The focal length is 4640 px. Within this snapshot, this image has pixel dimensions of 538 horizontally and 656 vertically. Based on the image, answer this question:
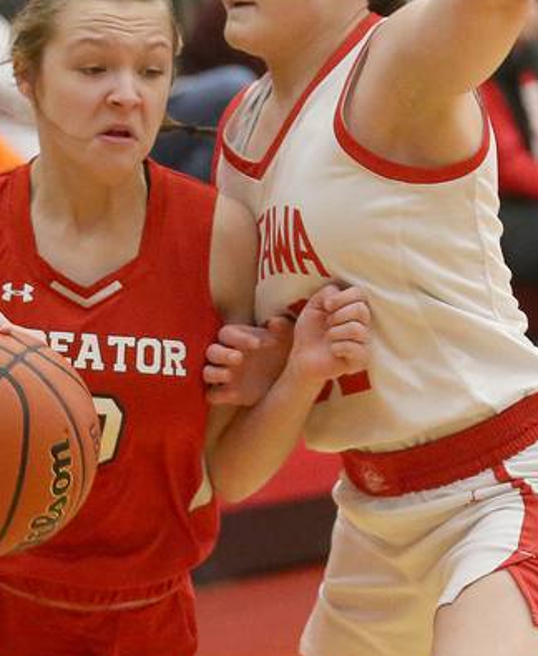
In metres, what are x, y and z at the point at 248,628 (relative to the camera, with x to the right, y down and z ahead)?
(-0.06, 0.85, 13.07)

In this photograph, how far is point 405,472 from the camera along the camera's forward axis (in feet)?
19.6

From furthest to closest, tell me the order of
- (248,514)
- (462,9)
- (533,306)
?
1. (533,306)
2. (248,514)
3. (462,9)

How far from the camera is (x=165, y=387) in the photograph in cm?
587

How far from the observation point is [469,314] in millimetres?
5850

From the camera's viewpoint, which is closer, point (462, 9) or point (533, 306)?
point (462, 9)

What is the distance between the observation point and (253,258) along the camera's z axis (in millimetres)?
6105

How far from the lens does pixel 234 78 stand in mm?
13955

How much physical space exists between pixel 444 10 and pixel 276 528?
9251mm

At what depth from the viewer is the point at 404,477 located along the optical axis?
5.98m

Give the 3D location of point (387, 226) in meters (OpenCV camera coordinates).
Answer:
(0.15, -0.13, 5.76)

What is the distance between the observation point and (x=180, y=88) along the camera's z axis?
13.5 meters

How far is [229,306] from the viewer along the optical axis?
19.9 feet

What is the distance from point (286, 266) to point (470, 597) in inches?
21.0

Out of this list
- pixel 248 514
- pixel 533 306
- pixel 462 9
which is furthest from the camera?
pixel 533 306

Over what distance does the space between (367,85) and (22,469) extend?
70cm

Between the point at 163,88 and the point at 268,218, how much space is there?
227 millimetres

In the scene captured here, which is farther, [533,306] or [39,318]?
[533,306]

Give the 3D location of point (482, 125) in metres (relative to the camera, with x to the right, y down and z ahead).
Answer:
(0.27, -0.25, 5.85)

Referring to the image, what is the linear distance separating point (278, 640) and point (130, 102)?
7.12 m

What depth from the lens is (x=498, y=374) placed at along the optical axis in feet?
19.4

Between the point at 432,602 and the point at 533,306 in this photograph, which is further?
the point at 533,306

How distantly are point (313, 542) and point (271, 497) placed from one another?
392 mm
